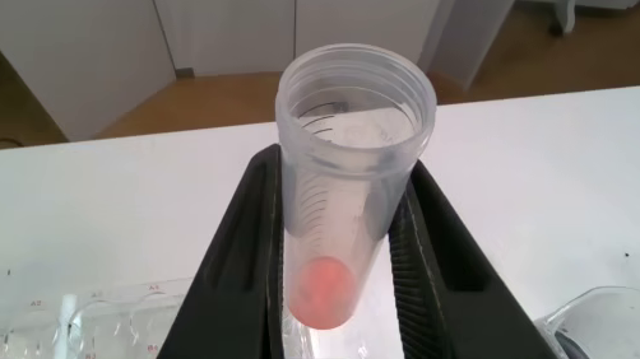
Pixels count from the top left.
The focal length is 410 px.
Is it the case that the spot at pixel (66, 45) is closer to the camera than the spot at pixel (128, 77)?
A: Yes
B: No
A
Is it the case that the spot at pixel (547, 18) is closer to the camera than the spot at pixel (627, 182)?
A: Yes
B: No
B
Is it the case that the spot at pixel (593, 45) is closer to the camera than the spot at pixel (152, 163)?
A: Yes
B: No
B
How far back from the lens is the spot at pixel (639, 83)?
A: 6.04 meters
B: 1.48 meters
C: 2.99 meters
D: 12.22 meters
B
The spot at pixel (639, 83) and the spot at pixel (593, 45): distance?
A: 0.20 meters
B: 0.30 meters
A
